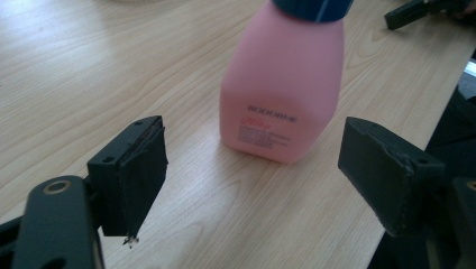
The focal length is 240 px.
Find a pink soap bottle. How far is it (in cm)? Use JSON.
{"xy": [282, 81], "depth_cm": 12.5}
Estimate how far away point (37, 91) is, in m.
0.207
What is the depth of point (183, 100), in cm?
21.8
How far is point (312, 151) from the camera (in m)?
0.202
